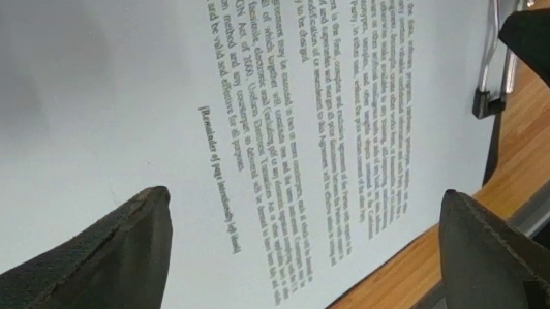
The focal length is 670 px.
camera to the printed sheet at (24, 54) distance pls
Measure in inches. Roughly 6.1 in from the viewpoint.
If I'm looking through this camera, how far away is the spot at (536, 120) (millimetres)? Around 367 mm.
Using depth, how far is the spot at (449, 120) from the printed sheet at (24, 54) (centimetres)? approx 19.8 cm
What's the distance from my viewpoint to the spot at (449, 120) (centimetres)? 30.0 cm from the camera.
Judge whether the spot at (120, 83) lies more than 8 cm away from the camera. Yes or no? Yes.
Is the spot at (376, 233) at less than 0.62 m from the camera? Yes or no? Yes.
